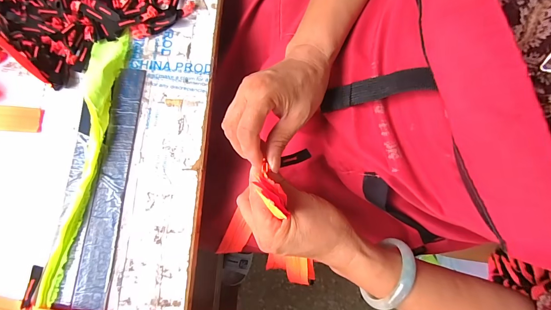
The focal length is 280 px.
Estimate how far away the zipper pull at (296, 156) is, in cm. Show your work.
Edges: (280, 164), (311, 154)
True size ≈ 3.5 cm
Size in pixels = √((311 - 280)² + (164 - 154)²) = 33 px
Distance = focal length · true size / size in pixels = 280 · 3.5 / 33 = 29.7 cm
